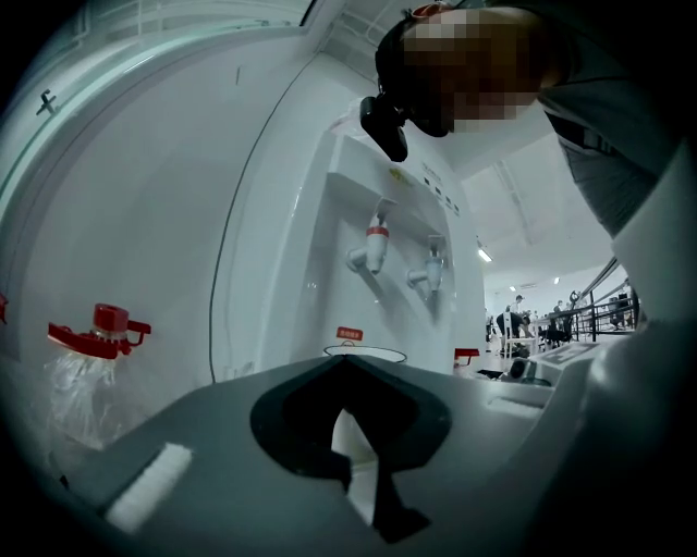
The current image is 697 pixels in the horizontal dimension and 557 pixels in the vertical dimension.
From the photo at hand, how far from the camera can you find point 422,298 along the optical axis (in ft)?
0.868

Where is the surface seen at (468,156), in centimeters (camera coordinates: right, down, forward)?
(134.4, -135.9, 132.2)

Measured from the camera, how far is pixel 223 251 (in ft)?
1.051

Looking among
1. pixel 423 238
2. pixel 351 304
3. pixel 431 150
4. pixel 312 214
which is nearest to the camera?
pixel 312 214

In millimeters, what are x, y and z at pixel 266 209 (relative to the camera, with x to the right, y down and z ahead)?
(-212, -180, 384)

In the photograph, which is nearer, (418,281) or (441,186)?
(418,281)

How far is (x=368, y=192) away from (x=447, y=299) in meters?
0.232

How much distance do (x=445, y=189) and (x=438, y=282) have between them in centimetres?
130.7

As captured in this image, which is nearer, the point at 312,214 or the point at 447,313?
the point at 312,214

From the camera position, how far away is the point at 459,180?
145.7 centimetres

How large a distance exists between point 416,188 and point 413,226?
70 millimetres

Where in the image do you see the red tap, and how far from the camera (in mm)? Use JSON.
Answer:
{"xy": [375, 242], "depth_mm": 166}

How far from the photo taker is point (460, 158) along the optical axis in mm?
1396

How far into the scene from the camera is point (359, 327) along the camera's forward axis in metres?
0.200

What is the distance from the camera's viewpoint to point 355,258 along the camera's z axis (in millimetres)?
201

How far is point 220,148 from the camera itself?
1.122ft

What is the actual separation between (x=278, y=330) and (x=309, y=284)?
0.059 metres

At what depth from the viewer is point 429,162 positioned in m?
1.052
